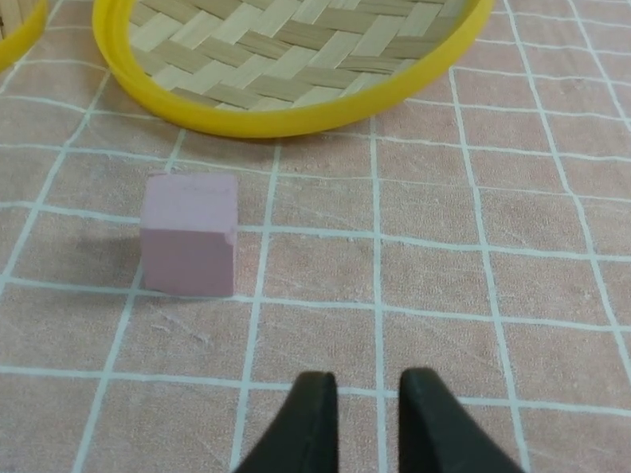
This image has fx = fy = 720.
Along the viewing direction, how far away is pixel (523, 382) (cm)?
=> Approximately 26.3 cm.
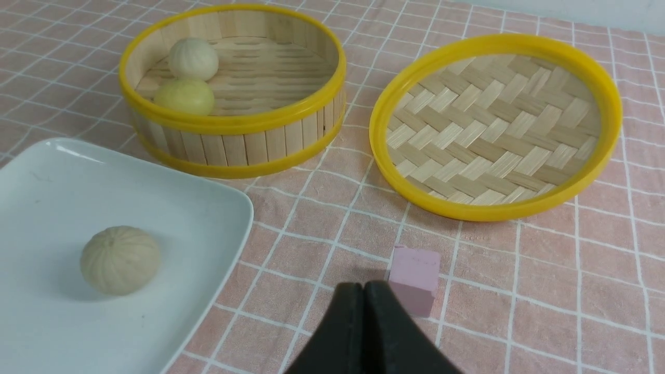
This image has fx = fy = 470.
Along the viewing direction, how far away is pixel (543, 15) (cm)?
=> Approximately 69.1 cm.
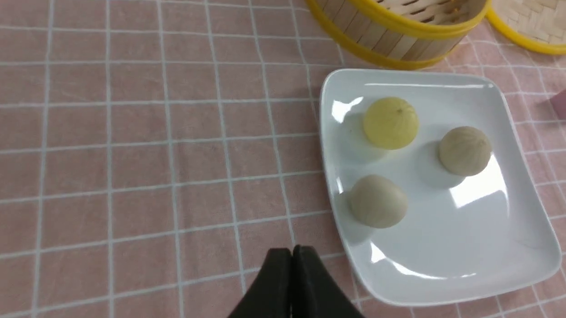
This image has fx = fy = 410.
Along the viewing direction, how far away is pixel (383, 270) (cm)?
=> Approximately 36.3 cm.
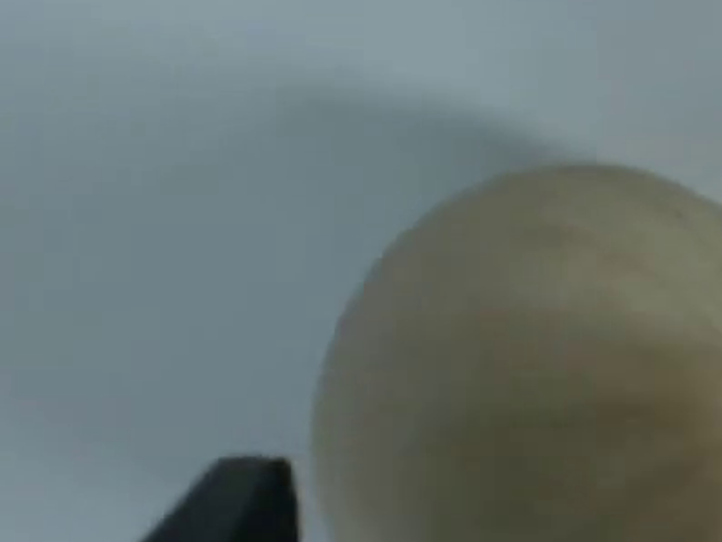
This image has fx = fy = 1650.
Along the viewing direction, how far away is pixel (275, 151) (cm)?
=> Approximately 19.3 cm.
